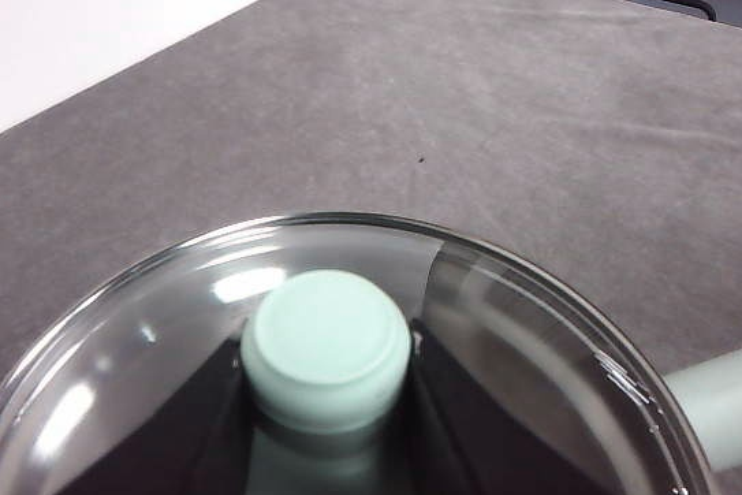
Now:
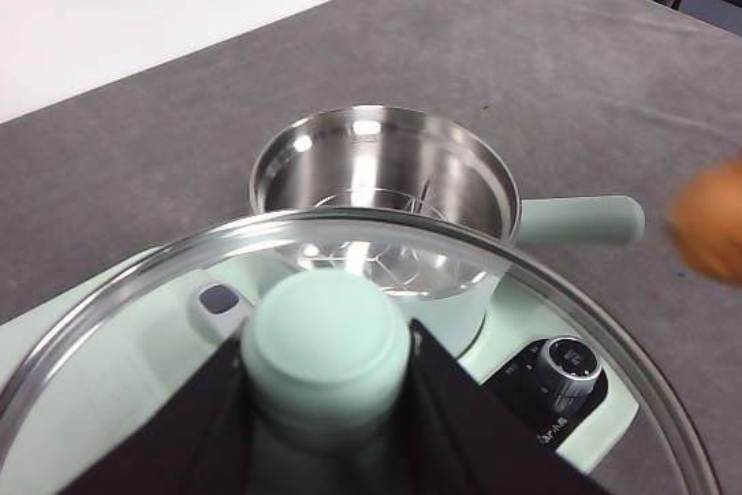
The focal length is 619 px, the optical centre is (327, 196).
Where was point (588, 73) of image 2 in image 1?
[536, 88]
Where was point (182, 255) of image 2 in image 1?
moved
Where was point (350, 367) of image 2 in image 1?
moved
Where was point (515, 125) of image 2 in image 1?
[469, 179]
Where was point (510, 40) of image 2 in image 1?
[424, 61]
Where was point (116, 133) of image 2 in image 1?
out of view
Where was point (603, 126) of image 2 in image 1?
[584, 159]
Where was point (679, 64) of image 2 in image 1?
[638, 60]
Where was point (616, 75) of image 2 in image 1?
[571, 86]
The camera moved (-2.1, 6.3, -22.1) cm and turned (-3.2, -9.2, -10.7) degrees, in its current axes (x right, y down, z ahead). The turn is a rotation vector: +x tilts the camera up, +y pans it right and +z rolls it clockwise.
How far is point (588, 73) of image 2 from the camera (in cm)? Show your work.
In image 1: (536, 88)
Lens distortion: small
Corrected for the turn = (536, 88) rotated by (3.2, 9.2, 10.7) degrees = (678, 97)
Parallax in x = 678 - 588 = 90 px
Pixels from centre = 678 - 327 = 351 px
Depth = (focal length * move right - pixels from centre * move ahead) / parallax = (619 * (-2.1) - 351 * (-22.1)) / 90 = (-1299.9 - (-7757.1)) / 90 = 6457.2 / 90 = 71.7 cm
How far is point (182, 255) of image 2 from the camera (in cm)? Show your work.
In image 1: it moved, so can't triangulate
Depth by eye ≈ 17.9 cm
